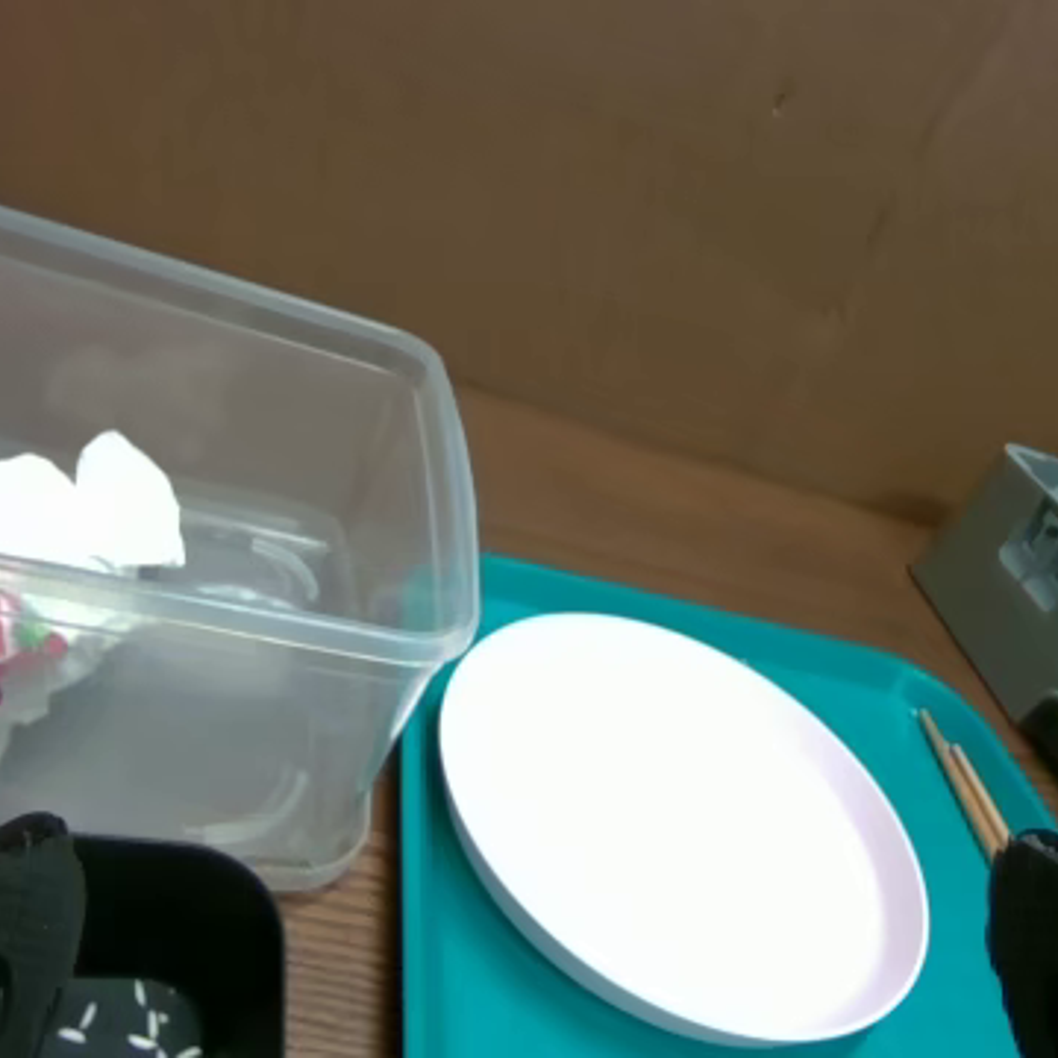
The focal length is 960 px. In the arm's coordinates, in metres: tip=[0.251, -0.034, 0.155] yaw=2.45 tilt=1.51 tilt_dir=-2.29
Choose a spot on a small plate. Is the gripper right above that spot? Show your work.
Small plate: at (686, 839)
Going straight down, the gripper lands: below the picture
Error right in the picture ≈ 0.121 m
Error up in the picture ≈ 0.174 m
Picture right, in the arm's axes = (cos(yaw), sin(yaw)) = (cos(2.45), sin(2.45)) = (-0.770, 0.638)
Picture up, in the arm's axes = (-sin(yaw), cos(yaw)) = (-0.638, -0.770)
Move = error right × picture right + error up × picture up = 0.121 × (-0.770, 0.638) + 0.174 × (-0.638, -0.770) = (-0.204, -0.057) m
Target = tip + move = (0.251, -0.034) + (-0.204, -0.057) = (0.047, -0.091) m
Length of the move = √((-0.204)² + (-0.057)²) = 0.212 m
Lined up (within 0.02 m)? 0.212 ≥ 0.02, so no
